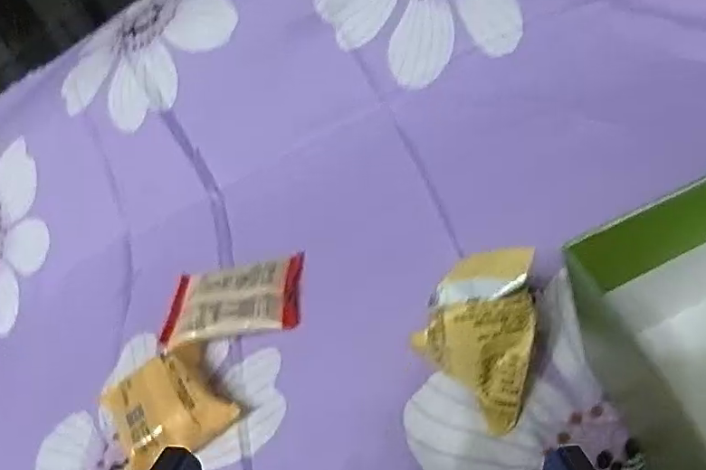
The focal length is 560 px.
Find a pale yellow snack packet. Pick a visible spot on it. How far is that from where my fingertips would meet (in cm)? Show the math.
Where the fingertips would meet: pixel (380, 461), depth ≈ 12.9 cm
Pale yellow snack packet: pixel (477, 334), depth ≈ 22.7 cm
Forward = object depth - fingertip depth = 22.7 - 12.9 = 9.8 cm
Right of the fingertips ≈ 4.1 cm
Down from the fingertips ≈ -2.5 cm
Straight-line distance = √(forward² + right² + down²) = √(9.8² + 4.1² + (-2.5)²) = 10.9 cm
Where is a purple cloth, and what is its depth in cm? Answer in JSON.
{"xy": [497, 41], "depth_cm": 43.1}
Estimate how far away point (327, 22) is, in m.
0.458
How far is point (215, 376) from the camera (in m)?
0.344
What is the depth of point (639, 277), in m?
0.213
